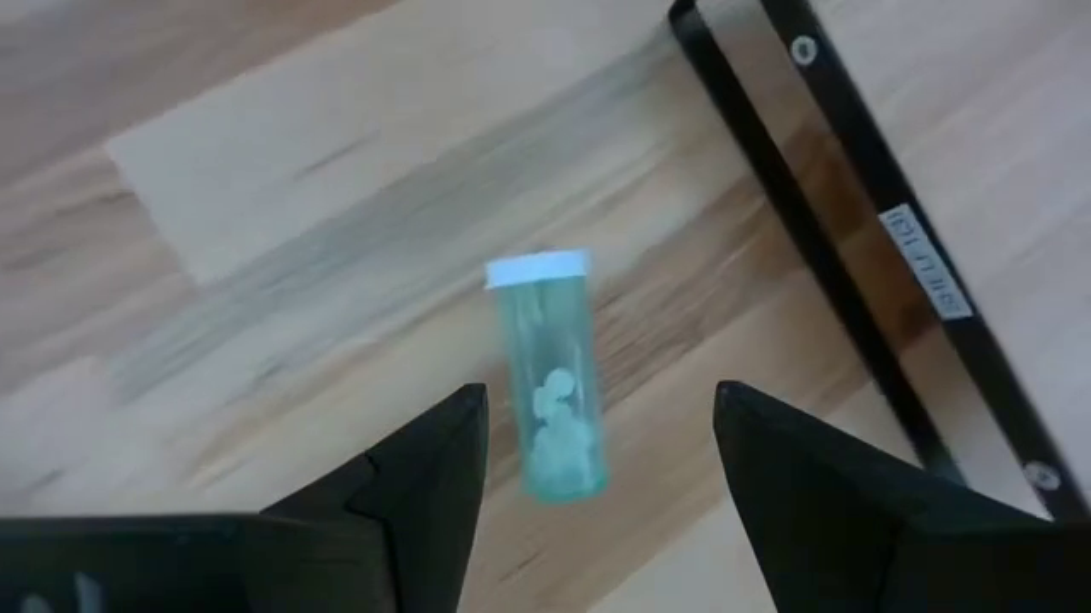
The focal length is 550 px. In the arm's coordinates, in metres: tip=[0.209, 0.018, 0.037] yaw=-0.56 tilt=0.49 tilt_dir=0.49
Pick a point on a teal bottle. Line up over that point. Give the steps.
Teal bottle: at (554, 383)
Where the gripper would land: (551, 394)
Error right in the image ≈ 0.001 m
Error up in the image ≈ 0.003 m
Image right, in the arm's axes = (cos(yaw), sin(yaw)) = (cos(-0.56), sin(-0.56)) = (0.847, -0.531)
Image up, in the arm's axes = (-sin(yaw), cos(yaw)) = (0.531, 0.847)
Move = error right * image right + error up * image up = 0.001 * (0.847, -0.531) + 0.003 * (0.531, 0.847) = (0.002, 0.002) m
Target = tip + move = (0.209, 0.018) + (0.002, 0.002) = (0.211, 0.020) m
Length of the move = sqrt(0.002^2 + 0.002^2) = 0.003 m
Lined up to begin with (within 0.02 m)? 0.003 < 0.02, so yes
